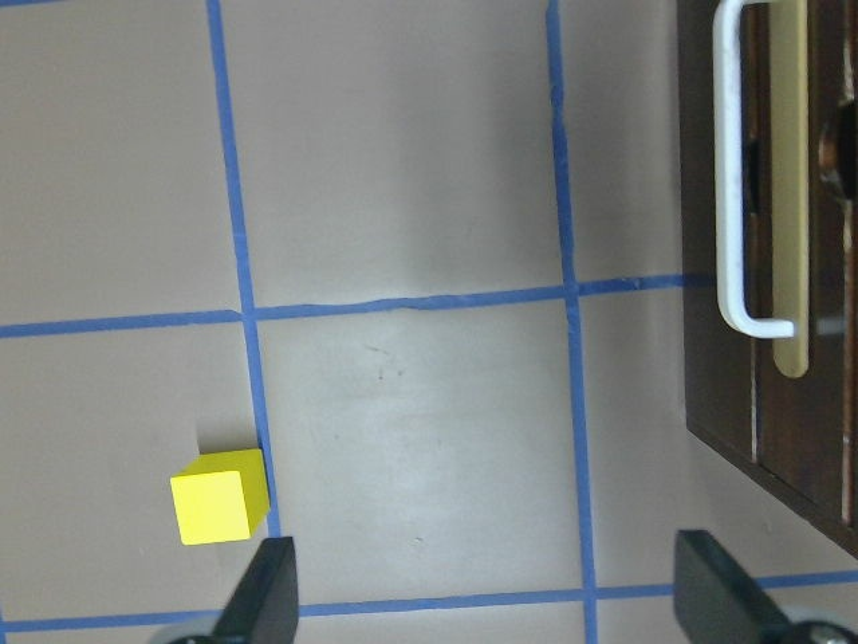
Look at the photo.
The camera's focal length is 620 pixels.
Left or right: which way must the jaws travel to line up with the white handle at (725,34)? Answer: Right.
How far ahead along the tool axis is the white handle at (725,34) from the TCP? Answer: Roughly 0.150 meters.
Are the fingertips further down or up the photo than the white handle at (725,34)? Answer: Down.
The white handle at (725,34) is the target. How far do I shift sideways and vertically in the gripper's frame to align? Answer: 0.123 meters right and 0.177 meters up.
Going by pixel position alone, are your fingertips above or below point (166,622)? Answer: Above.
